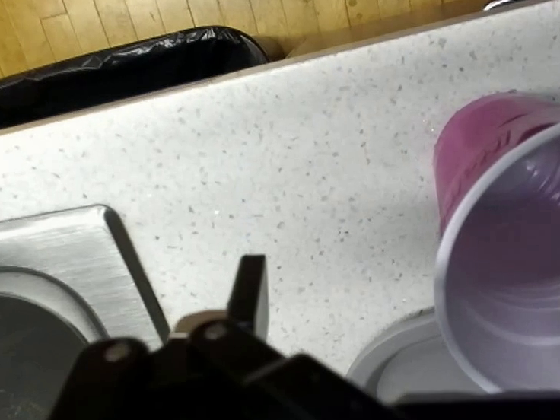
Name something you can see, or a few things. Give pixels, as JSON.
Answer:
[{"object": "magenta cup", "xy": [490, 133]}]

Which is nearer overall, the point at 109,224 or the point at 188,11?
the point at 109,224

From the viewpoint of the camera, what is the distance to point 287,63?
0.26 metres

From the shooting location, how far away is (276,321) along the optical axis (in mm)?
292

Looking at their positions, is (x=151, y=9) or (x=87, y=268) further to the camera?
(x=151, y=9)

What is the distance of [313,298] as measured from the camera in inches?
11.24

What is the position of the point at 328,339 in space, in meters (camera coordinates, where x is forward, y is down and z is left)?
(0.293, 0.069, -0.026)

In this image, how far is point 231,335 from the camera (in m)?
0.12

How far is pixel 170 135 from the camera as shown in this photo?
266mm

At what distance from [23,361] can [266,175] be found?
331 millimetres

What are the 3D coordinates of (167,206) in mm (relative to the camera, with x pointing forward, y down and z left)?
(278, -2, 55)

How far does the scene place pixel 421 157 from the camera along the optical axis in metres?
0.25

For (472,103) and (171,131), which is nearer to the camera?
(472,103)

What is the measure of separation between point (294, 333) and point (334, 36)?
0.89m

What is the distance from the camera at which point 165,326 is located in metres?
0.30

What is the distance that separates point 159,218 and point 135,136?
0.04 meters

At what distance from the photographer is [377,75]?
0.24 m

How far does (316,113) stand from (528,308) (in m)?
0.12
